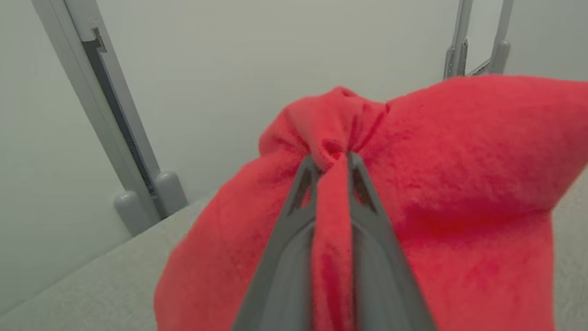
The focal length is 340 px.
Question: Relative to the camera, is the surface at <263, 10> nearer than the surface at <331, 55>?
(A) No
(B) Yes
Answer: (B)

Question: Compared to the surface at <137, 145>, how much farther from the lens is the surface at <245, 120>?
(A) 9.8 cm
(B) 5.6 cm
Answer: (A)

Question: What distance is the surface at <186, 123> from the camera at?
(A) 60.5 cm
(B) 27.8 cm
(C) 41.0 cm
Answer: (A)

